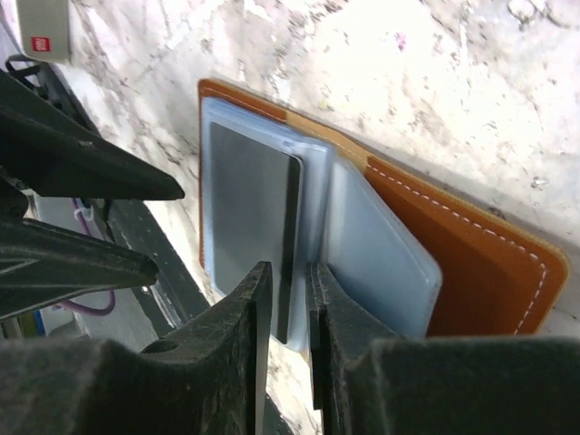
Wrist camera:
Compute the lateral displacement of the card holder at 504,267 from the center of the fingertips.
For the card holder at 504,267: 0.053 m to the right.
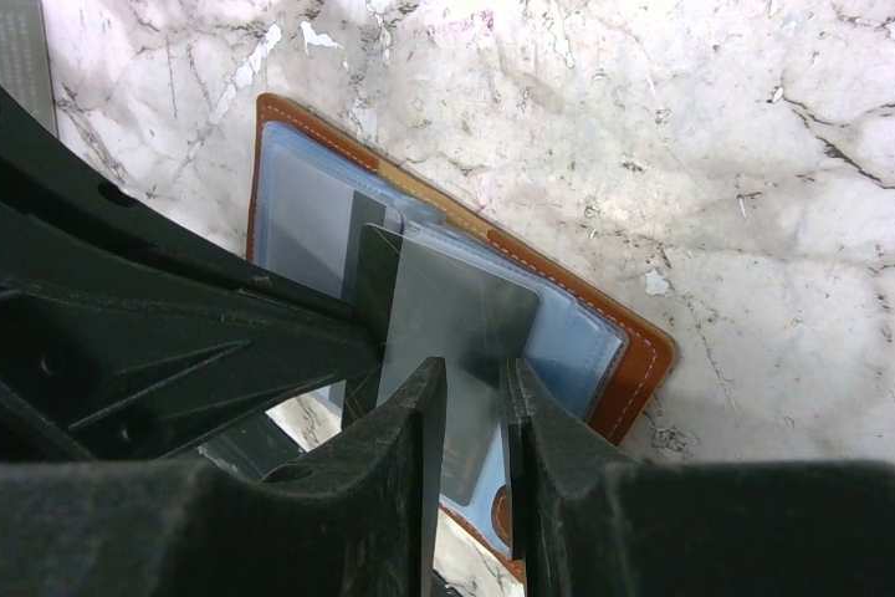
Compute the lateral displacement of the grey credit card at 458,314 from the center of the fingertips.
For the grey credit card at 458,314: 0.005 m to the left.
